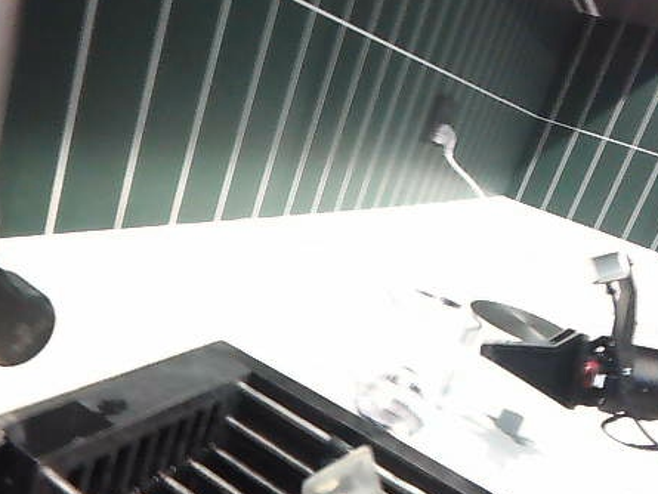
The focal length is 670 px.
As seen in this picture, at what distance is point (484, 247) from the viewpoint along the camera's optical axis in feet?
4.573

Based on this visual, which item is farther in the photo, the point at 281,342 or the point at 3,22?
the point at 281,342

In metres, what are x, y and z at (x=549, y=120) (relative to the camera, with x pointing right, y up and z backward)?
(0.619, 0.354, -1.968)

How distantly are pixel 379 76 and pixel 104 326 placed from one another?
1.833 feet

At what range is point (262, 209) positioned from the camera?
0.803 metres

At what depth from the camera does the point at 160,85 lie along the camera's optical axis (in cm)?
57.0

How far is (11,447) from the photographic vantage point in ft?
1.148

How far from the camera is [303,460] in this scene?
501mm

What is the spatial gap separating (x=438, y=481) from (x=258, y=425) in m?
0.143

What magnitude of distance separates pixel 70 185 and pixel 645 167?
1.712m

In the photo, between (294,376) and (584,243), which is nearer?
(294,376)

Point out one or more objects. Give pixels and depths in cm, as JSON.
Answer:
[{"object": "ribbed drainer", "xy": [292, 450], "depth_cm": 50.5}]

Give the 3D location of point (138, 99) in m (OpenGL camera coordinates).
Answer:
(-0.157, 0.121, -0.553)

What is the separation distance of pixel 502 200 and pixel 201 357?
152.8 centimetres

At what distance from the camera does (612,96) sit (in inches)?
74.59

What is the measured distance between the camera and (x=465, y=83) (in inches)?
50.38

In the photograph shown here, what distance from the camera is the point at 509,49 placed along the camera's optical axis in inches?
56.38

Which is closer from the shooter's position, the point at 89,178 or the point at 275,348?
the point at 89,178
